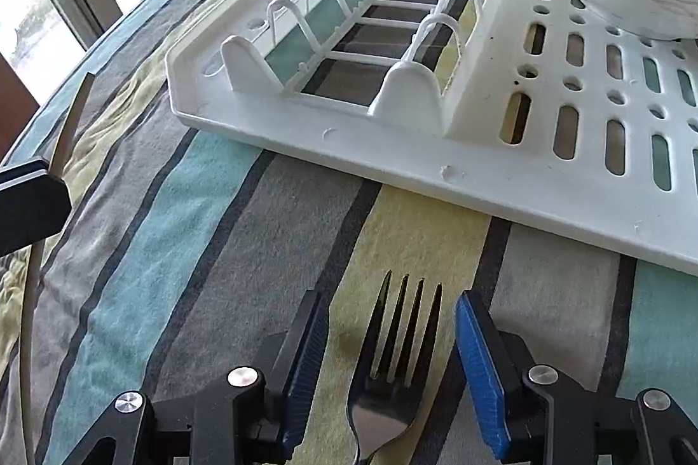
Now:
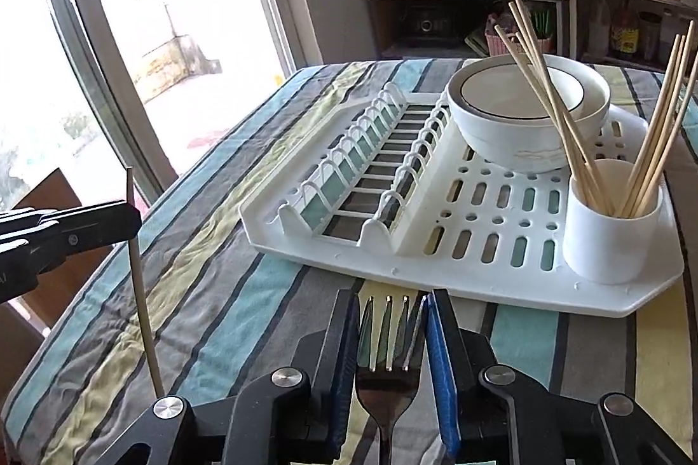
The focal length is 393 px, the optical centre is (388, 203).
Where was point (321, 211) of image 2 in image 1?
[302, 52]
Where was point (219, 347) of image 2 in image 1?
[117, 312]
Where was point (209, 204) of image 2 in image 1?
[136, 56]
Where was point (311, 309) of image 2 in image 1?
[275, 242]
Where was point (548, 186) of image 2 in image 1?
[672, 61]
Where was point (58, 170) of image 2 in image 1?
out of view
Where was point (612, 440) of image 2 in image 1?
on the gripper
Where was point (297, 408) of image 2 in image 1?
on the gripper
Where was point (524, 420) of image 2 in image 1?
on the gripper
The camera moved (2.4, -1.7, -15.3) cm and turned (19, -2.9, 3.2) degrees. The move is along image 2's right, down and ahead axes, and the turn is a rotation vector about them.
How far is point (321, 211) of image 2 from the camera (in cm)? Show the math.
In image 1: (302, 52)
Lens distortion: too large to triangulate
Depth ~ 35.3 cm
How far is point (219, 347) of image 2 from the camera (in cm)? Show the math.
In image 1: (117, 312)
Lens distortion: too large to triangulate
Depth ~ 27.0 cm
